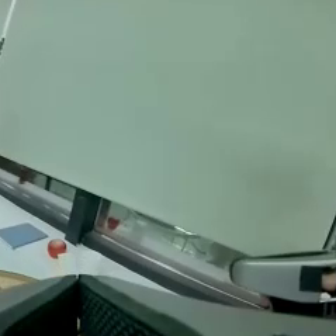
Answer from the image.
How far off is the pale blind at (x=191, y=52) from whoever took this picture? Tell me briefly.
Roughly 0.740 m from the viewpoint.
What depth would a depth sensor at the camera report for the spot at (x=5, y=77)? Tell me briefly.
Maybe 0.932 m.
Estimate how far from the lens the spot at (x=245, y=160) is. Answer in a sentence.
That's 0.717 m.
